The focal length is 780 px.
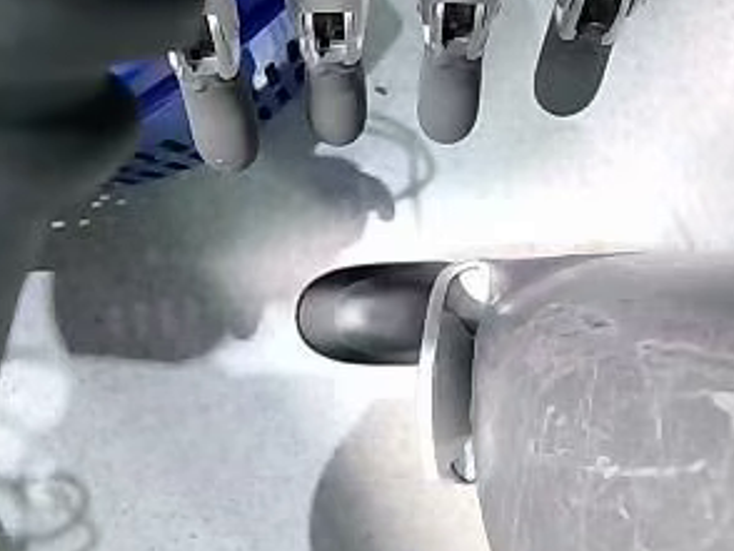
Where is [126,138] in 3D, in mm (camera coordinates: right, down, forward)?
(-17, -10, 56)

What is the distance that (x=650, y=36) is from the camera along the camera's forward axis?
537 millimetres

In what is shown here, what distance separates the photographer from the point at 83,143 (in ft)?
0.17

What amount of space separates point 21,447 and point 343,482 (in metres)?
0.23

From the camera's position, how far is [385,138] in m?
0.55

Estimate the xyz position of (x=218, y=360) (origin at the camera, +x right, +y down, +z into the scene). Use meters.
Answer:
(-0.106, 0.061, 0.558)

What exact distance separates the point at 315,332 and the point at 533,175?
7.25 inches

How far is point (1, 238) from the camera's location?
0.05m

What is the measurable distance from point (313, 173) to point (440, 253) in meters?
0.10

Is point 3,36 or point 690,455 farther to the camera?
point 690,455

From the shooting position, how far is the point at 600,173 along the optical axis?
1.776 ft

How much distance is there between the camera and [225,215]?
0.56m

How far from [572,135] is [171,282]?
298mm

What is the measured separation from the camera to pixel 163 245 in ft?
1.84

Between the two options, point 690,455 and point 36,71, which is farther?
point 690,455

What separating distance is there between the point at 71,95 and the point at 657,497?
8.1cm

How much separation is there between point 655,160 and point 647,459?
0.48 m

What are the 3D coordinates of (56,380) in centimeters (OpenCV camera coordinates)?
(-22.3, 7.6, 56.5)

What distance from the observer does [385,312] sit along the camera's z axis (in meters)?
0.52

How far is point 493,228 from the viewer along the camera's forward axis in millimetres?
546
